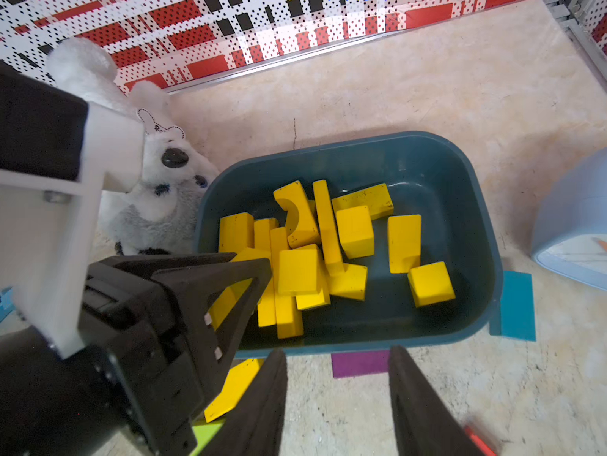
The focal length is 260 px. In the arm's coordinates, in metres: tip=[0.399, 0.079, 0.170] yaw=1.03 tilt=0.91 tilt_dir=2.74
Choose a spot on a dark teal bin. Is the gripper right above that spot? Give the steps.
Dark teal bin: at (424, 168)
Spot straight below the gripper: (362, 359)
Error right in the picture: about 0.071 m
Error up in the picture: about 0.164 m
Picture right, in the arm's axes = (cos(yaw), sin(yaw)) = (cos(1.03), sin(1.03)) = (0.515, 0.857)
Picture up, in the arm's axes = (-sin(yaw), cos(yaw)) = (-0.857, 0.515)
Move = error right * picture right + error up * picture up = 0.071 * (0.515, 0.857) + 0.164 * (-0.857, 0.515) = (-0.104, 0.145) m
Target = tip + move = (0.399, 0.079) + (-0.104, 0.145) = (0.295, 0.224) m
Distance to move = sqrt((-0.104)^2 + 0.145^2) = 0.178 m
Lined up (within 0.02 m)? 0.178 >= 0.02, so no
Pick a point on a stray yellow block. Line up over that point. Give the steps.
Stray yellow block: at (429, 279)
Spot straight below the gripper: (362, 359)
Error right in the picture: about 0.061 m
Error up in the picture: about 0.059 m
Picture right, in the arm's axes = (cos(yaw), sin(yaw)) = (cos(1.03), sin(1.03)) = (0.515, 0.857)
Picture up, in the arm's axes = (-sin(yaw), cos(yaw)) = (-0.857, 0.515)
Move = error right * picture right + error up * picture up = 0.061 * (0.515, 0.857) + 0.059 * (-0.857, 0.515) = (-0.019, 0.083) m
Target = tip + move = (0.399, 0.079) + (-0.019, 0.083) = (0.380, 0.162) m
Distance to move = sqrt((-0.019)^2 + 0.083^2) = 0.085 m
Lined up to begin with (within 0.02 m)? 0.085 >= 0.02, so no
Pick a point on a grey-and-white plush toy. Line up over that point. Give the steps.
Grey-and-white plush toy: at (146, 217)
Spot straight below the gripper: (362, 359)
Error right in the picture: about -0.181 m
Error up in the picture: about 0.104 m
Picture right, in the arm's axes = (cos(yaw), sin(yaw)) = (cos(1.03), sin(1.03)) = (0.515, 0.857)
Picture up, in the arm's axes = (-sin(yaw), cos(yaw)) = (-0.857, 0.515)
Move = error right * picture right + error up * picture up = -0.181 * (0.515, 0.857) + 0.104 * (-0.857, 0.515) = (-0.182, -0.102) m
Target = tip + move = (0.399, 0.079) + (-0.182, -0.102) = (0.217, -0.023) m
Distance to move = sqrt((-0.182)^2 + (-0.102)^2) = 0.209 m
Lined up to begin with (within 0.02 m)? 0.209 >= 0.02, so no
